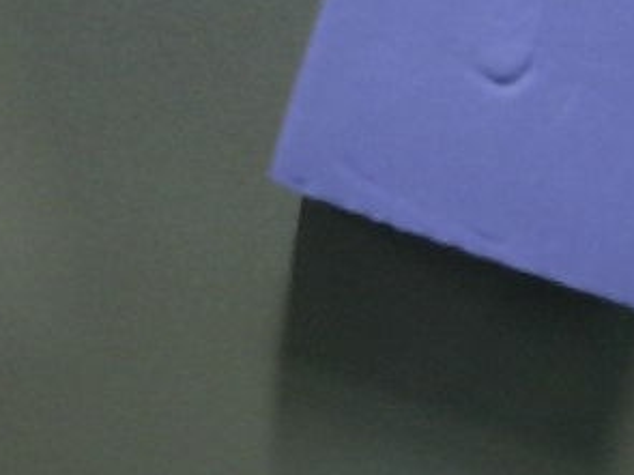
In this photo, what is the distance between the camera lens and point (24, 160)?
173mm

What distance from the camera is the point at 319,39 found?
0.111 metres

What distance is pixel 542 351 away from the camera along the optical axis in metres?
0.170

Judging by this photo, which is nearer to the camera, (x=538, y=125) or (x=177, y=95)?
(x=538, y=125)

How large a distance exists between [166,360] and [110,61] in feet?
0.167

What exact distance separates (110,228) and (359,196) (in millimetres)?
73

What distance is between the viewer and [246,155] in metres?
0.171

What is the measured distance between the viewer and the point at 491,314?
17.0cm

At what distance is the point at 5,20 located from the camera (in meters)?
0.173

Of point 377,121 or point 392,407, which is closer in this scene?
point 377,121

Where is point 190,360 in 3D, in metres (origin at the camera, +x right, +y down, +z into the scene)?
(-0.022, 0.021, 0.173)

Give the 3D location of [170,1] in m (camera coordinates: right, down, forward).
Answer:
(-0.024, -0.039, 0.171)

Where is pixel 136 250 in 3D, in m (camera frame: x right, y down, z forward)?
(-0.030, 0.002, 0.173)

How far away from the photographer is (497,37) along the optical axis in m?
0.110

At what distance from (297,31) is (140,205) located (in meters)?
0.039

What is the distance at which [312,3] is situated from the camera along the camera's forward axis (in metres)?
0.170

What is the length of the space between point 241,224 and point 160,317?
0.021 m

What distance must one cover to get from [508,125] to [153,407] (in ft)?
0.296

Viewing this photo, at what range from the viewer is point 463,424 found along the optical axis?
17.1 centimetres

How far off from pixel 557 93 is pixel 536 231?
0.015 metres

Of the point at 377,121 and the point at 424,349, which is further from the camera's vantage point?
the point at 424,349
